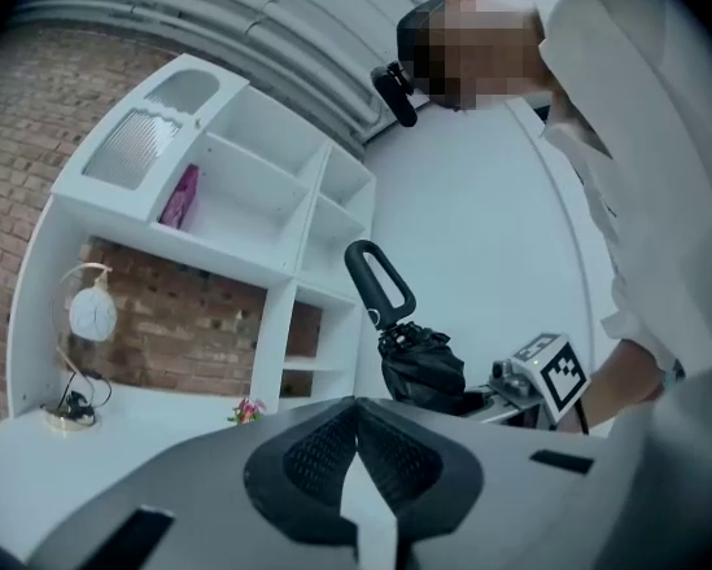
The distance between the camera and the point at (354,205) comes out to 0.985 m.
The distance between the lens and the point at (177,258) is 0.517 m.
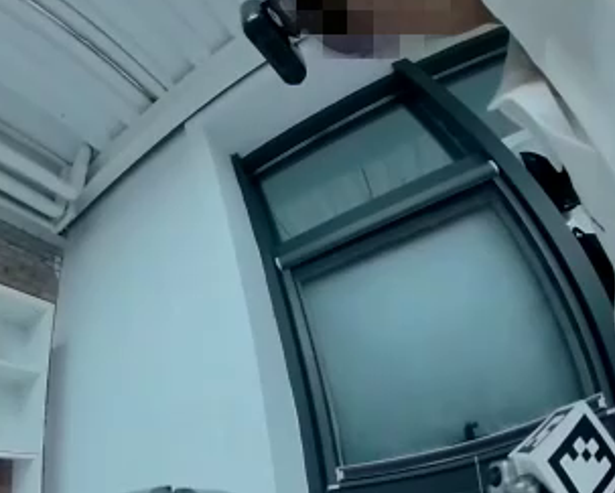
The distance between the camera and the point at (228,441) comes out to 0.670 m.
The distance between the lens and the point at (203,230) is 1.086 m.
